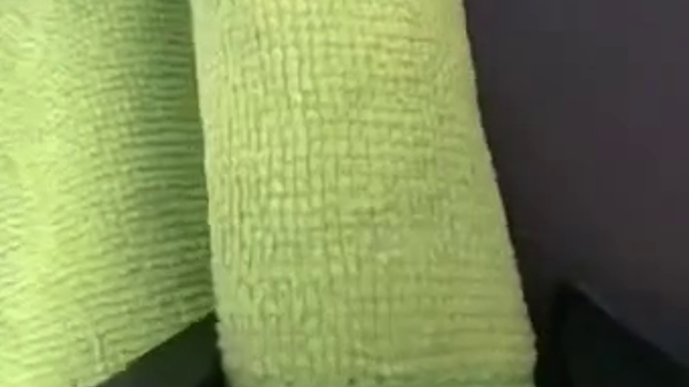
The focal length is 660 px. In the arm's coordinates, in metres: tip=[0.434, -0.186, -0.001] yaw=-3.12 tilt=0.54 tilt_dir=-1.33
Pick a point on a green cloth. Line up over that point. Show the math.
Green cloth: at (51, 161)
Where the gripper would land: (435, 320)
Offset right in the picture ≈ -0.071 m
Offset up in the picture ≈ 0.030 m
Picture right, in the arm's axes = (cos(yaw), sin(yaw)) = (cos(-3.12), sin(-3.12)) = (-1.000, -0.022)
Picture up, in the arm's axes = (-sin(yaw), cos(yaw)) = (0.022, -1.000)
Move = offset right × picture right + offset up × picture up = -0.071 × (-1.000, -0.022) + 0.030 × (0.022, -1.000) = (0.072, -0.028) m
Goal = tip + move = (0.434, -0.186) + (0.072, -0.028) = (0.506, -0.214) m
Distance to move = √(0.072² + (-0.028)²) = 0.077 m
Lined up before moving (within 0.02 m)? 0.077 ≥ 0.02, so no
